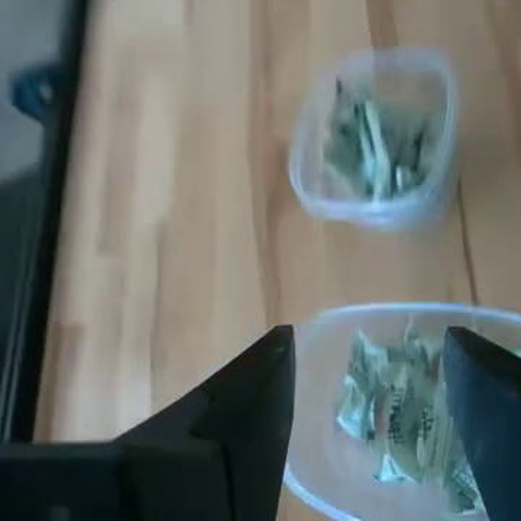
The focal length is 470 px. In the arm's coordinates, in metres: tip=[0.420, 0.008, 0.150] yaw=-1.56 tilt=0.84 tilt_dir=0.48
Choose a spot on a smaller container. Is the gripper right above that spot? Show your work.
Smaller container: pixel (408, 77)
Spot straight below the gripper: (482, 399)
Error right in the picture ≈ -0.018 m
Error up in the picture ≈ 0.197 m
Picture right, in the arm's axes = (cos(yaw), sin(yaw)) = (cos(-1.56), sin(-1.56)) = (0.011, -1.000)
Picture up, in the arm's axes = (-sin(yaw), cos(yaw)) = (1.000, 0.011)
Move = error right × picture right + error up × picture up = -0.018 × (0.011, -1.000) + 0.197 × (1.000, 0.011) = (0.197, 0.020) m
New position = tip + move = (0.420, 0.008) + (0.197, 0.020) = (0.617, 0.028) m
Distance to move = √(0.197² + 0.020²) = 0.198 m
Lined up (within 0.02 m)? 0.198 ≥ 0.02, so no
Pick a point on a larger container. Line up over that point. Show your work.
Larger container: pixel (332, 463)
Spot straight below the gripper: (482, 399)
Error right in the picture ≈ -0.079 m
Error up in the picture ≈ -0.029 m
Picture right, in the arm's axes = (cos(yaw), sin(yaw)) = (cos(-1.56), sin(-1.56)) = (0.011, -1.000)
Picture up, in the arm's axes = (-sin(yaw), cos(yaw)) = (1.000, 0.011)
Move = error right × picture right + error up × picture up = -0.079 × (0.011, -1.000) + (-0.029) × (1.000, 0.011) = (-0.030, 0.079) m
New position = tip + move = (0.420, 0.008) + (-0.030, 0.079) = (0.390, 0.087) m
Distance to move = √((-0.030)² + 0.079²) = 0.085 m
Lined up to begin with (within 0.02 m)? 0.085 ≥ 0.02, so no
